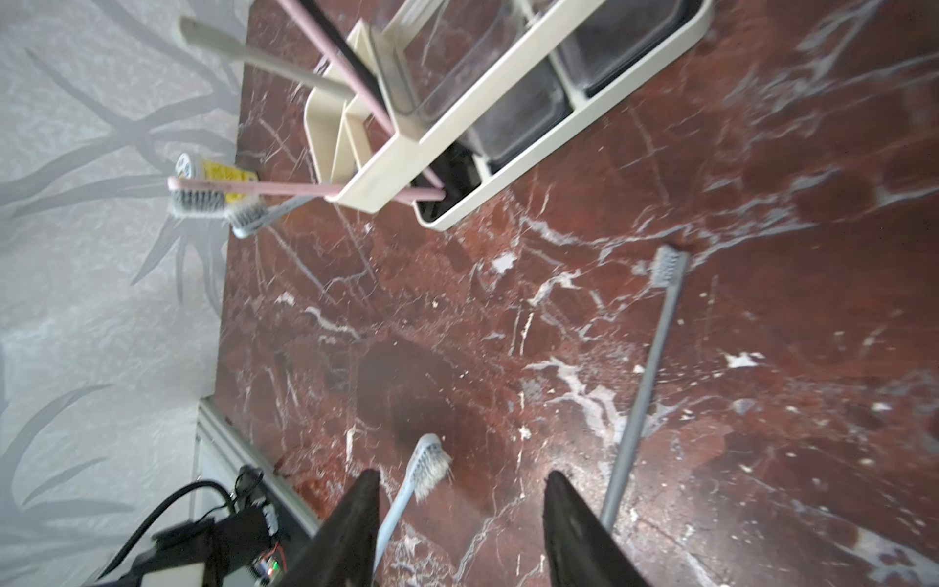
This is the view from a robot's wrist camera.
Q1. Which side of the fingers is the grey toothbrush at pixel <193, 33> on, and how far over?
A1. Close to 11.6 cm left.

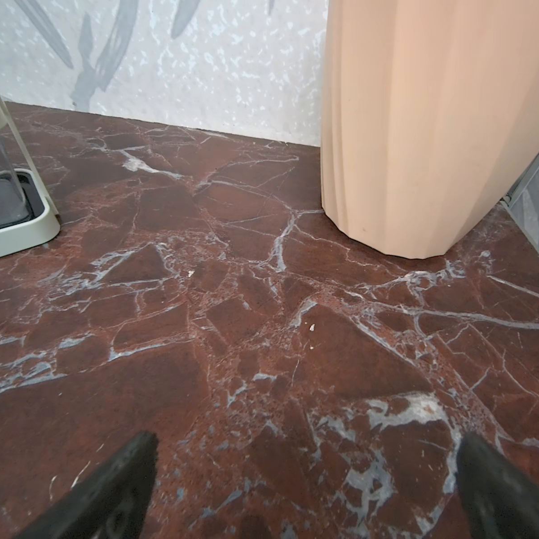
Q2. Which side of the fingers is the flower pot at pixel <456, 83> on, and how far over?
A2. Close to 8.3 cm right.

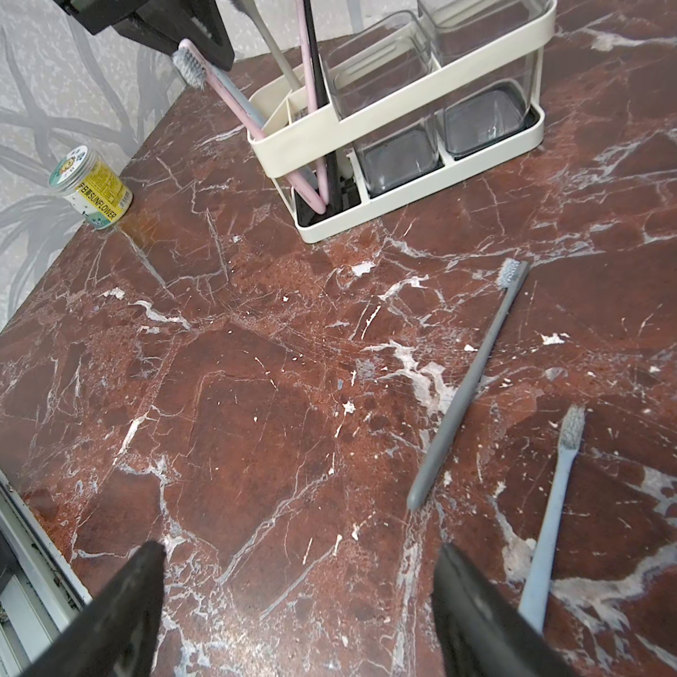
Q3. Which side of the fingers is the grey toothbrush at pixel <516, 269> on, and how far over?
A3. Close to 15.9 cm right.

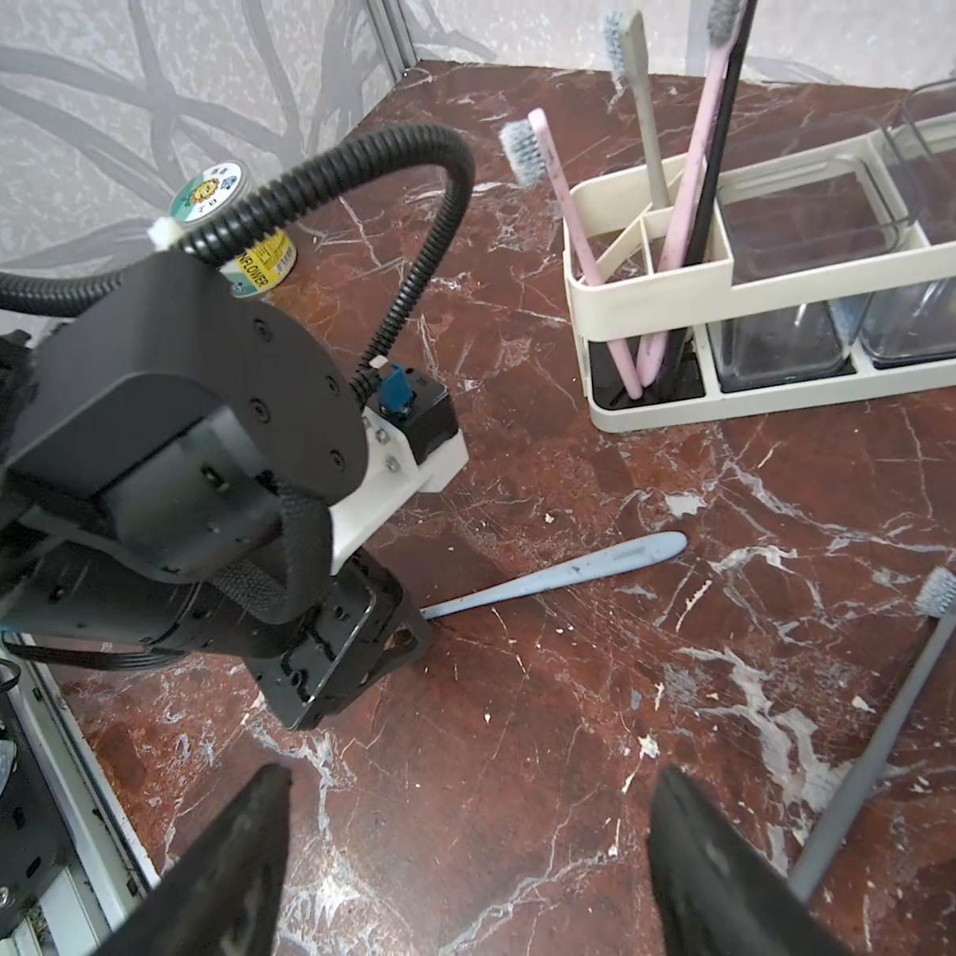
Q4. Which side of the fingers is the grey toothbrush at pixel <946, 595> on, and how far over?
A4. Close to 22.1 cm right.

